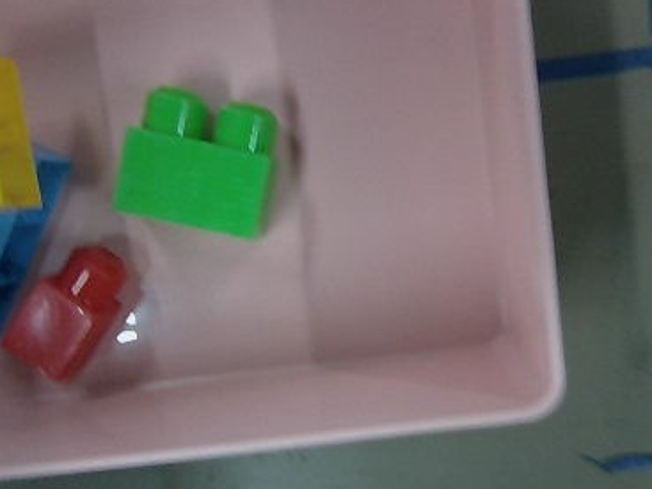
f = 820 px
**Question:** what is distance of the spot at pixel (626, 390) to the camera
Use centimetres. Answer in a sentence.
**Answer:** From the lens, the spot at pixel (626, 390) is about 37.7 centimetres away.

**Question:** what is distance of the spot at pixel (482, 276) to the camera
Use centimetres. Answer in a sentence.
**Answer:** From the lens, the spot at pixel (482, 276) is about 37.9 centimetres away.

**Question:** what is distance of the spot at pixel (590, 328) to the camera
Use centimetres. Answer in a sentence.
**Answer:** From the lens, the spot at pixel (590, 328) is about 37.7 centimetres away.

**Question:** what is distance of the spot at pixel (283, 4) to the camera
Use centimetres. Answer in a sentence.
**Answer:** From the lens, the spot at pixel (283, 4) is about 38.2 centimetres away.

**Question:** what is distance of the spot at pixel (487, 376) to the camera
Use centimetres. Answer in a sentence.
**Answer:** From the lens, the spot at pixel (487, 376) is about 32.8 centimetres away.

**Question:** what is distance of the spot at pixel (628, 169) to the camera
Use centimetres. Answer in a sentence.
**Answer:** From the lens, the spot at pixel (628, 169) is about 37.1 centimetres away.

